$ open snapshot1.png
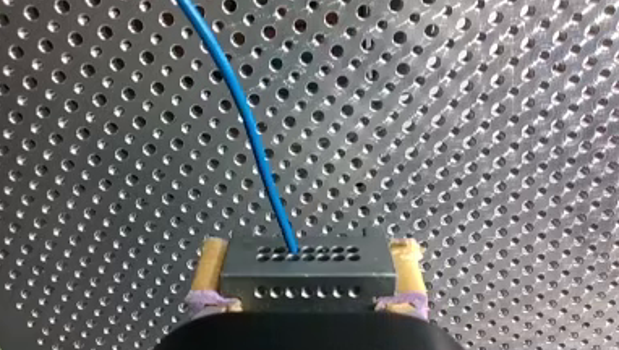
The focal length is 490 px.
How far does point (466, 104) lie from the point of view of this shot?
331 mm.
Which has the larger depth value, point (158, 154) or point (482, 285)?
Point (482, 285).
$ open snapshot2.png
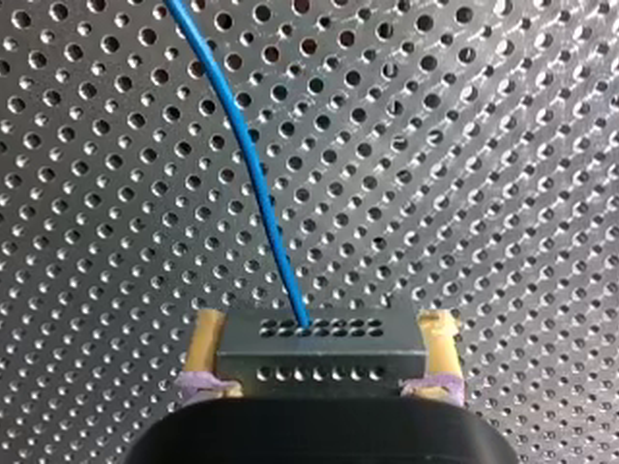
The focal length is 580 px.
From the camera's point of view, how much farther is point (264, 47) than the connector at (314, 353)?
194 mm.
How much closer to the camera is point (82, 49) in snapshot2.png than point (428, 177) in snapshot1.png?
48 mm.
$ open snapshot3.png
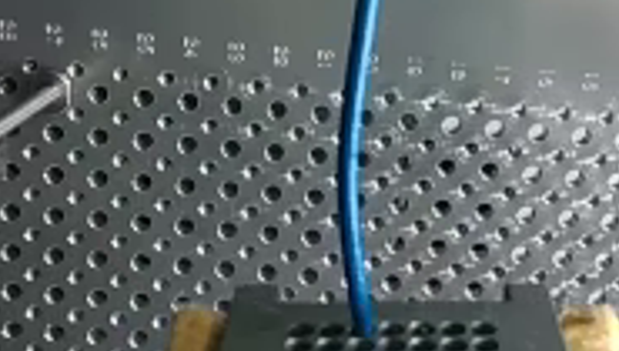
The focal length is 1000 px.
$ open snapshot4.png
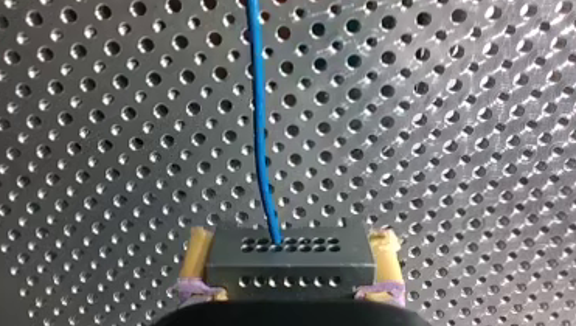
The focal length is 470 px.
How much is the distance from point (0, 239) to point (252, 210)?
178 mm.
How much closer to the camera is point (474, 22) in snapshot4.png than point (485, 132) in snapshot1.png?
68 mm.
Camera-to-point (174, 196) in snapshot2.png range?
340 mm.
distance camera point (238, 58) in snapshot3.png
452 mm.
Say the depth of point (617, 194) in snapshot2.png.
340 mm.
